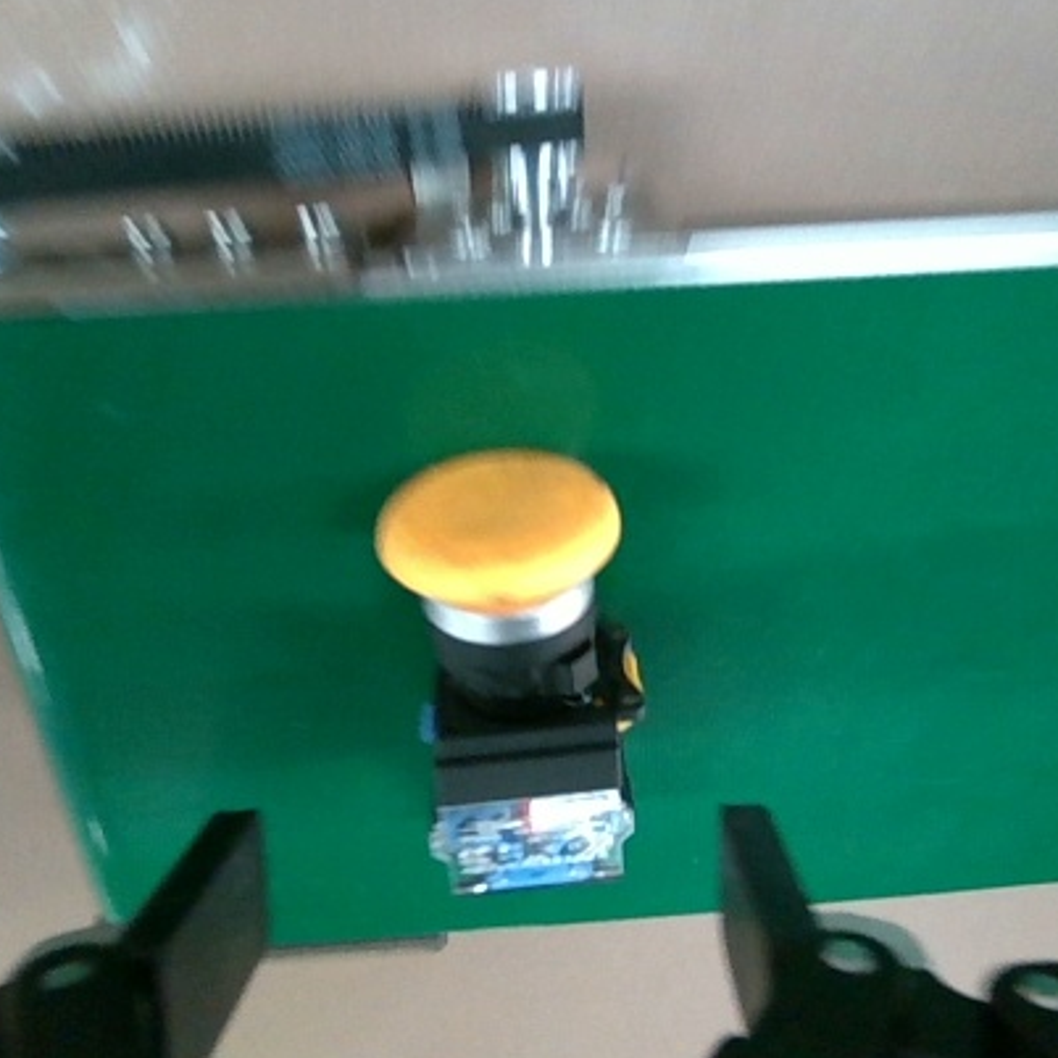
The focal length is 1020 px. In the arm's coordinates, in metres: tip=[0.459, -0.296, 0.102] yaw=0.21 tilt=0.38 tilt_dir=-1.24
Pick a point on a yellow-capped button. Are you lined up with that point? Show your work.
Yellow-capped button: at (509, 622)
Going straight down, the gripper lands at: (494, 788)
Error right in the picture ≈ 0.004 m
Error up in the picture ≈ 0.029 m
Picture right, in the arm's axes = (cos(yaw), sin(yaw)) = (cos(0.21), sin(0.21)) = (0.978, 0.208)
Picture up, in the arm's axes = (-sin(yaw), cos(yaw)) = (-0.208, 0.978)
Move = error right · picture right + error up · picture up = 0.004 · (0.978, 0.208) + 0.029 · (-0.208, 0.978) = (-0.002, 0.029) m
Target = tip + move = (0.459, -0.296) + (-0.002, 0.029) = (0.457, -0.267) m
Distance to move = √((-0.002)² + 0.029²) = 0.029 m
Lined up (within 0.02 m)? 0.029 ≥ 0.02, so no
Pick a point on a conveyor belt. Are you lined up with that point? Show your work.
Conveyor belt: at (1022, 585)
Going straight down, the gripper lands at: (494, 788)
Error right in the picture ≈ 0.103 m
Error up in the picture ≈ 0.019 m
Picture right, in the arm's axes = (cos(yaw), sin(yaw)) = (cos(0.21), sin(0.21)) = (0.978, 0.208)
Picture up, in the arm's axes = (-sin(yaw), cos(yaw)) = (-0.208, 0.978)
Move = error right · picture right + error up · picture up = 0.103 · (0.978, 0.208) + 0.019 · (-0.208, 0.978) = (0.097, 0.040) m
Target = tip + move = (0.459, -0.296) + (0.097, 0.040) = (0.556, -0.256) m
Distance to move = √(0.097² + 0.040²) = 0.105 m
Lined up (within 0.02 m)? 0.105 ≥ 0.02, so no
